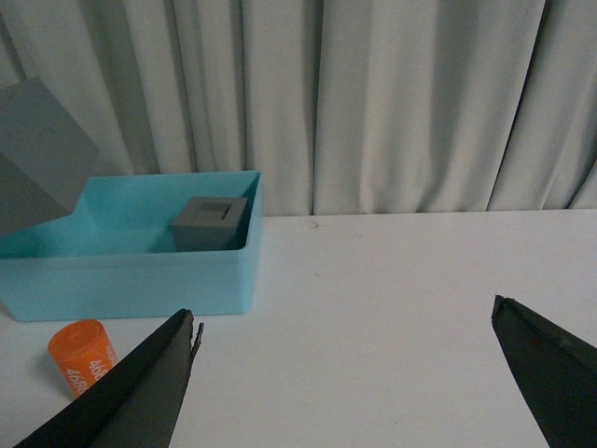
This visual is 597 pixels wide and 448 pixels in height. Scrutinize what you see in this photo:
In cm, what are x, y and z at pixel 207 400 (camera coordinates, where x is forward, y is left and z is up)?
(37.6, 9.3, -17.5)

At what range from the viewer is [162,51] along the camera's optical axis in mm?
530

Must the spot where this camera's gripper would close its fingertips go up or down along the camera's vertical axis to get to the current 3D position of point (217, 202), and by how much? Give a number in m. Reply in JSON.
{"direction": "up", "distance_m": 0.062}

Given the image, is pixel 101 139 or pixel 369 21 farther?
pixel 101 139

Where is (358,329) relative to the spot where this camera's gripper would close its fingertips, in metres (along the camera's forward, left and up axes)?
(0.355, -0.065, -0.101)

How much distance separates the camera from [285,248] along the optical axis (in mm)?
609

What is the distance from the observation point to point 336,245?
0.61 m

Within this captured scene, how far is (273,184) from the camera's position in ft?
2.17

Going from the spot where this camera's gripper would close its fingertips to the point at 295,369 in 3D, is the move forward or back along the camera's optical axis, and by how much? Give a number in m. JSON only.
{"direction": "forward", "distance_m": 0.307}

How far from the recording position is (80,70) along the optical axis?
547 millimetres

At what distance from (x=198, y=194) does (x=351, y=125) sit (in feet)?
0.92

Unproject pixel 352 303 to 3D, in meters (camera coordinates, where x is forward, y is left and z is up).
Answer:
(0.496, -0.071, -0.100)

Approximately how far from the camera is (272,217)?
0.69 m

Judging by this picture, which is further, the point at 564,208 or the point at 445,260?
the point at 564,208

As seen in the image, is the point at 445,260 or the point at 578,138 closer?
the point at 445,260

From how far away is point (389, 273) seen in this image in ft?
1.80

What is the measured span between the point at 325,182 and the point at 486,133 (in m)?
0.28

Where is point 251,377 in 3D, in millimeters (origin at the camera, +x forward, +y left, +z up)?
(399, 51, -161)

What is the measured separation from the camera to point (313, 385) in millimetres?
388

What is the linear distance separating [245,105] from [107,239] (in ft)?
1.10

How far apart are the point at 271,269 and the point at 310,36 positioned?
34.6cm

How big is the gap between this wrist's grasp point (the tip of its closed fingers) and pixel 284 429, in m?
0.30

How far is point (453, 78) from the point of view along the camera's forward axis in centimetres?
57.3

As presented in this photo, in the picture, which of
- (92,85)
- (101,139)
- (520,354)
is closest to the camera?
(520,354)

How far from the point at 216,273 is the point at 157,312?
0.351 feet

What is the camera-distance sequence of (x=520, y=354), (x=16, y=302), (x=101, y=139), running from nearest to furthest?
(x=520, y=354), (x=16, y=302), (x=101, y=139)

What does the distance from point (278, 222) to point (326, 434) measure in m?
0.40
